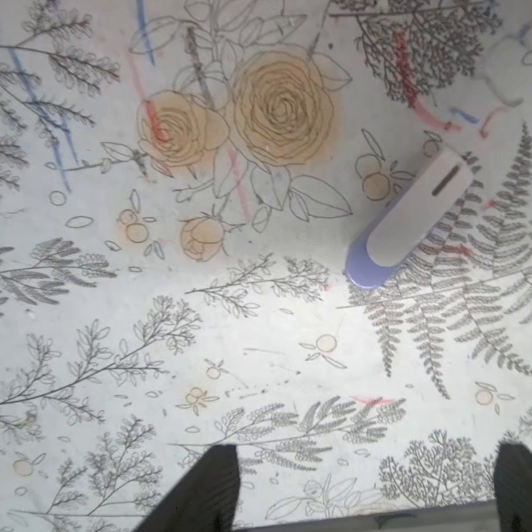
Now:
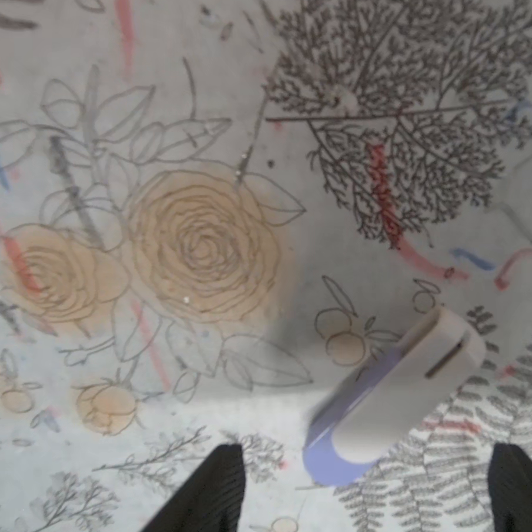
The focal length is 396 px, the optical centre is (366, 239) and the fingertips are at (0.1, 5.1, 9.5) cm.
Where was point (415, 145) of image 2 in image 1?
[425, 32]
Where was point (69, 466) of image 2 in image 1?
[168, 290]
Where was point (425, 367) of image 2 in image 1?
[432, 186]
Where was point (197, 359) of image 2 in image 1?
[271, 196]
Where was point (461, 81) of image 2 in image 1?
out of view
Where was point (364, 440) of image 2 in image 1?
[389, 243]
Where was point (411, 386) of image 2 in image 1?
[422, 201]
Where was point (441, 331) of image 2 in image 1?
[442, 159]
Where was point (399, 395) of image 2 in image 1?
[414, 208]
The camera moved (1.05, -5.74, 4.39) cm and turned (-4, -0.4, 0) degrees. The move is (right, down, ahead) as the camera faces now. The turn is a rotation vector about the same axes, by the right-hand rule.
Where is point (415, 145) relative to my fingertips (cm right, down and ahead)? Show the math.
Same point in image 1: (425, 32)
Lens distortion: small, but non-square pixels can throw off triangulation
Depth: about 9.0 cm
Right of the camera = (x - centre x) * depth / focal length = (415 - 366) * 9.0 / 396 = 1.1 cm
Down from the camera = (y - centre y) * depth / focal length = (145 - 239) * 9.0 / 396 = -2.1 cm
Offset = (right, down, depth) - fingertips = (1.1, -2.1, 9.0) - (0.1, 5.1, 9.5) = (1.0, -7.2, -0.5) cm
Would closing now pinch that exact spot? no
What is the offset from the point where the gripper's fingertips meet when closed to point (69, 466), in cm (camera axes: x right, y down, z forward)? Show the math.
Same point in image 1: (168, 290)
Lens distortion: small
Corrected for the turn = (168, 290) rotated by (4, 0.4, 0) degrees = (173, 262)
Disparity in y = 262 - 466 = -204 px
Pixels from centre = 262 - 239 = 23 px
Depth = (focal length * move down - pixels from centre * move ahead) / disparity = (396 * (-5.74) - 23 * 4.39) / (-204) = (-2273.04 - 100.97) / (-204) = -2374.01 / (-204) = 11.6 cm
Right of the camera: about -8.7 cm
Down from the camera: about 6.2 cm
Offset = (right, down, depth) - fingertips = (-8.7, 6.2, 11.6) - (0.1, 5.1, 9.5) = (-8.8, 1.1, 2.1) cm
Would closing now pinch that exact spot? no
